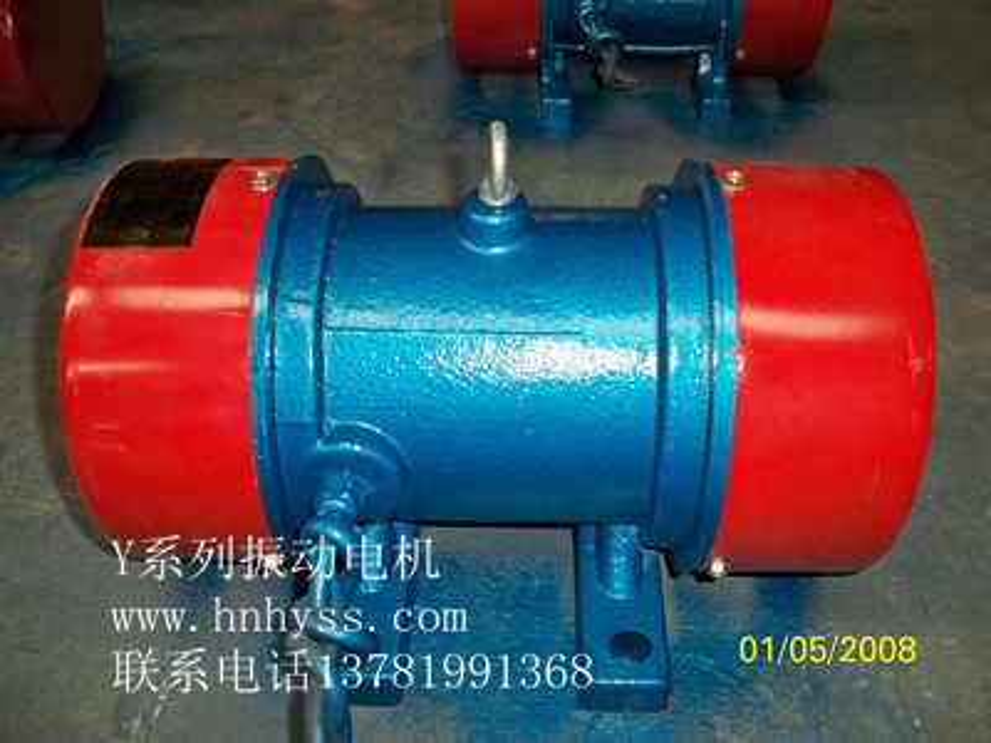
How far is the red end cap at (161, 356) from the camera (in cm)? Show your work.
Edge pixels: (183, 158), (165, 544)
Physical size ≈ 21.2 cm
Apparent size = √((183 - 165)² + (544 - 158)²) = 386 px
Focal length ≈ 1000 px
Depth = focal length · physical size / apparent size = 1000 · 21.2 / 386 = 54.9 cm
